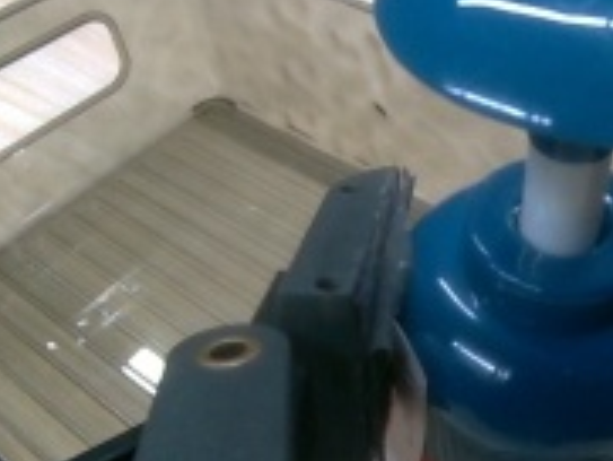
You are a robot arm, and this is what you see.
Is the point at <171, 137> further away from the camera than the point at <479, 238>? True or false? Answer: True.
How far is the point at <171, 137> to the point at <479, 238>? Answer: 26.5 cm.
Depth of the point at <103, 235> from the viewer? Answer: 28.6 cm.
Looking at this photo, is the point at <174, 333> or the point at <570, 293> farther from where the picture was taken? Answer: The point at <174, 333>.
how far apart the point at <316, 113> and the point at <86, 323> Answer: 10.8 cm.
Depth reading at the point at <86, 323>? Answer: 26.1 cm.
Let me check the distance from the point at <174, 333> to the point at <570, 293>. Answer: 20.5 cm.
